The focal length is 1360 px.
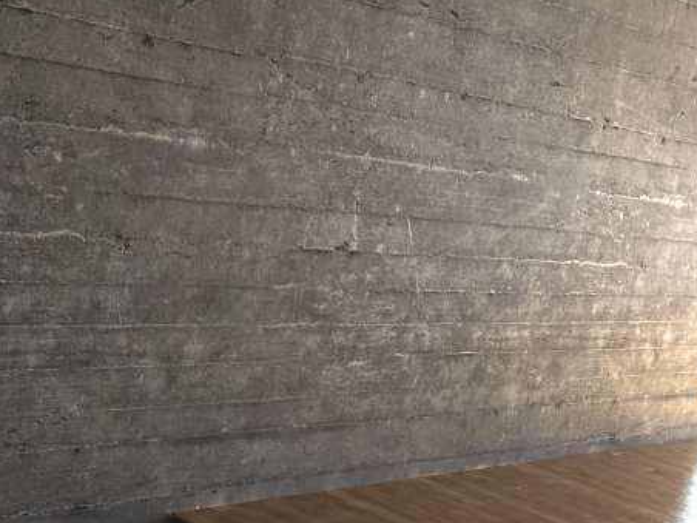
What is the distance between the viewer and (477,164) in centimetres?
514

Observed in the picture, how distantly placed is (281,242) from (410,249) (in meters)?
0.67

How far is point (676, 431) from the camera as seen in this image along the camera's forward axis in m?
6.76

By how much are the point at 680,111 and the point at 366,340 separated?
2.18m

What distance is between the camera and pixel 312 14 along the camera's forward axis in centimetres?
434

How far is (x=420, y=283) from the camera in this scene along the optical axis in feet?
16.5

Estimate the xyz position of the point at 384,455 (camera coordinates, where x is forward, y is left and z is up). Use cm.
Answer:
(509, -13, -72)

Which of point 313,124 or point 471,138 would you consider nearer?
point 313,124

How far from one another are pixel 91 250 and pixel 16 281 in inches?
10.0

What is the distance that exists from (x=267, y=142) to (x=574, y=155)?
1761 mm

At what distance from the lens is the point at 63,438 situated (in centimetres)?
398

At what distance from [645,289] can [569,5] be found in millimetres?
1528

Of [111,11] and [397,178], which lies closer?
[111,11]

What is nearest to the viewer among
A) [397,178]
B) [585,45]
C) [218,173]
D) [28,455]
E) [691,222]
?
[28,455]

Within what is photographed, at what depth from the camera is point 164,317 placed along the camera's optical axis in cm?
416

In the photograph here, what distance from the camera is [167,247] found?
13.5ft

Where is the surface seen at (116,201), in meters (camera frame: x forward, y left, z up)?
(3.93, 0.67, 0.18)

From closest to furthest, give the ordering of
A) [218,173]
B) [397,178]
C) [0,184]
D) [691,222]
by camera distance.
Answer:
[0,184], [218,173], [397,178], [691,222]

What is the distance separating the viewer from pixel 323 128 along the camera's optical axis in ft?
14.7

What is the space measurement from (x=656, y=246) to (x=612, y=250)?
0.37 metres

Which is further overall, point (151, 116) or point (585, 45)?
point (585, 45)

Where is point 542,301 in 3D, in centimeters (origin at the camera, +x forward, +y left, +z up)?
(566, -80, -16)

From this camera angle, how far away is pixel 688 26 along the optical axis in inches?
239
